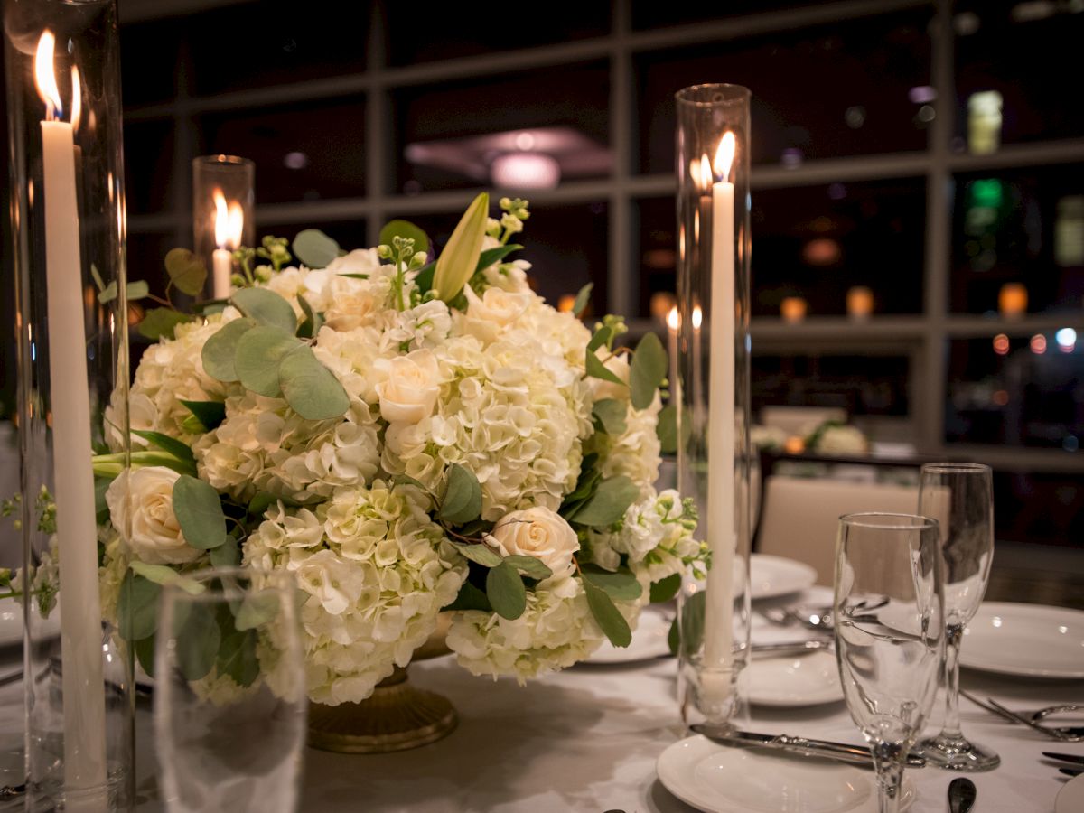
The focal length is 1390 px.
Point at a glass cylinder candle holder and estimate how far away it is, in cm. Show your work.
Location: (715, 392)
Opposite edges: (711, 85), (715, 722)
Size in the image = √((715 − 711)² + (722 − 85)²) = 637 px
Physical size ≈ 45.8 cm
Depth = focal length × physical size ÷ size in the image = 1390 × 45.8 ÷ 637 = 99.9 cm
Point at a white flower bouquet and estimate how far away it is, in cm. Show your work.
Location: (395, 459)
Opposite edges: (108, 424), (689, 506)
Size in the image = √((689 − 108)² + (506 − 424)²) = 587 px
Physical size ≈ 37.1 cm
Depth = focal length × physical size ÷ size in the image = 1390 × 37.1 ÷ 587 = 87.9 cm
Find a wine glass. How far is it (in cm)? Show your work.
Location: (961, 589)
Opposite edges: (957, 769), (959, 462)
Size in the image = √((959 − 957)² + (769 − 462)²) = 307 px
Physical size ≈ 21.7 cm
Depth = focal length × physical size ÷ size in the image = 1390 × 21.7 ÷ 307 = 98.3 cm
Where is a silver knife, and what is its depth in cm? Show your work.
Location: (796, 744)
Opposite edges: (689, 727), (923, 764)
Size in the image = √((923 − 689)² + (764 − 727)²) = 237 px
Physical size ≈ 15.3 cm
Depth = focal length × physical size ÷ size in the image = 1390 × 15.3 ÷ 237 = 89.7 cm
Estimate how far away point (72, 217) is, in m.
0.792
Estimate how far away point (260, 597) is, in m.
0.662
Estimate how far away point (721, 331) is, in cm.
99.5
